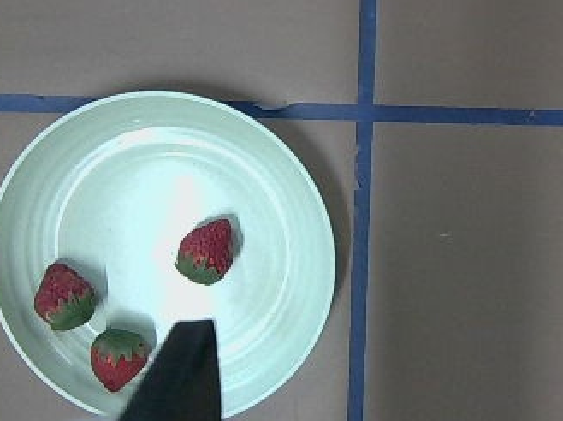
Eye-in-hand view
[request] Estimate the distance from the camera to the surface at (26, 166). (in metres)
[reply] The surface at (26, 166) appears at a camera distance of 0.468 m.
[request] For this image, determine the depth of the surface at (476, 127). (in metres)
[reply] The surface at (476, 127) appears at a camera distance of 0.457 m.
[request] What's the depth of the surface at (120, 161) in this frame? (in metres)
[reply] The distance between the lens and the surface at (120, 161) is 0.476 m.
